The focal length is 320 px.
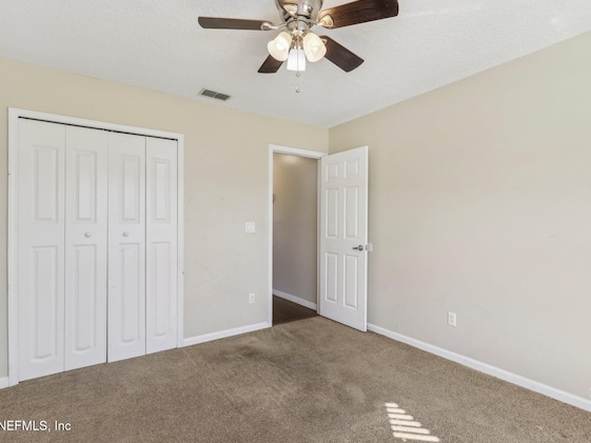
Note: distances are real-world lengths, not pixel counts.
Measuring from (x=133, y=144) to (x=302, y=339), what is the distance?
8.20 ft

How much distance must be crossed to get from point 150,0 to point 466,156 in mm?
2579

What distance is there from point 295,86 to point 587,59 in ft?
6.84

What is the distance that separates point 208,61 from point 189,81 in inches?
16.4

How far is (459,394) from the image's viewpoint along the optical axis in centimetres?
231

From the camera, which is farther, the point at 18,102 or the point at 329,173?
the point at 329,173

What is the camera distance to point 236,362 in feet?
9.15

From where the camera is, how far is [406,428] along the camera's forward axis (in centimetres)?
193

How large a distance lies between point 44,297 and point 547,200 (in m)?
3.84

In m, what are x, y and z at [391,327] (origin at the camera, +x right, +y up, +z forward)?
(1.01, -1.12, 3.38)

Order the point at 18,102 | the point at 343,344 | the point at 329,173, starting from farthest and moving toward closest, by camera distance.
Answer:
the point at 329,173 → the point at 343,344 → the point at 18,102

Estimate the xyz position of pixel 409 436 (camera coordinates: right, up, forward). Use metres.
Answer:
(0.66, -1.24, 1.86)

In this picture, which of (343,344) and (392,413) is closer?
(392,413)

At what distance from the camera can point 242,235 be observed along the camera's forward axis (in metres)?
3.55

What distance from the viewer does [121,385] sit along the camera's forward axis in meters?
2.38

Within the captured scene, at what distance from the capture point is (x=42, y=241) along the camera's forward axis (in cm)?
248

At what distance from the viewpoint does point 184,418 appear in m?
2.01

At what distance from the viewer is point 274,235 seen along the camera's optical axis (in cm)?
526

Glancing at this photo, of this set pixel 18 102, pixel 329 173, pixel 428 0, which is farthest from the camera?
pixel 329 173

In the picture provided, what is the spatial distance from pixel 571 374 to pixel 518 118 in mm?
1844

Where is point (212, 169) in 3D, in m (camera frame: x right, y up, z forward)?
(-0.86, 0.54, 3.31)

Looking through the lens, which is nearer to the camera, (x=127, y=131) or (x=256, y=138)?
(x=127, y=131)

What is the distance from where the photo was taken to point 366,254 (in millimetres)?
3484
